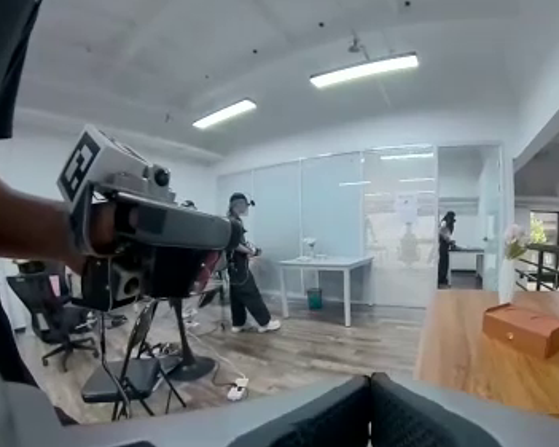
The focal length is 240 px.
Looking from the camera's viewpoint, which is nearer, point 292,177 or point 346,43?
point 346,43

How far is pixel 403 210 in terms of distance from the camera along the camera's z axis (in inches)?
123.99

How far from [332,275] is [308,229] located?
86.6cm

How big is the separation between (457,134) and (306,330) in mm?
3326

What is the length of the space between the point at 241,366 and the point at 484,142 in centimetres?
393.3

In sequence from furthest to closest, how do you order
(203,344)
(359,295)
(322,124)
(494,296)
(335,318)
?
(322,124)
(359,295)
(335,318)
(203,344)
(494,296)

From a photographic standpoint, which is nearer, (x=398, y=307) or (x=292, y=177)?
(x=398, y=307)

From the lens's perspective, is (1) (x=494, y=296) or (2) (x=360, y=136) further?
(2) (x=360, y=136)

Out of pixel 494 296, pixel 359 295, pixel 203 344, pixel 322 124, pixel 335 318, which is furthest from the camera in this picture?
pixel 322 124

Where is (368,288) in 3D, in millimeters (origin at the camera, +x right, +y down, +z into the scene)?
(1302, 987, 3355)

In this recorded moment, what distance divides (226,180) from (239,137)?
91.9cm

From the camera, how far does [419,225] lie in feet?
9.871

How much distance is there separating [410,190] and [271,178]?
8.144 feet

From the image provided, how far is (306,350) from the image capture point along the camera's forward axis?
2147 millimetres

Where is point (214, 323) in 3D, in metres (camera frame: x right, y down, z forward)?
(-0.905, 1.269, 3.125)

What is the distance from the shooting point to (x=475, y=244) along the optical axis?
140.06 inches

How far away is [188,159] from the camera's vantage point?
5278mm

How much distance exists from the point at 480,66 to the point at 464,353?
3.691 metres

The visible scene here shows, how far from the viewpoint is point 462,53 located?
2150 mm

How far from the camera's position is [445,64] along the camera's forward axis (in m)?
2.446

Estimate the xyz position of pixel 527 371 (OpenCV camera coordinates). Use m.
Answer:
(0.554, 0.352, 0.294)

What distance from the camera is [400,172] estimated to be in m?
3.212

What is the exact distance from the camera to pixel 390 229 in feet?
10.612
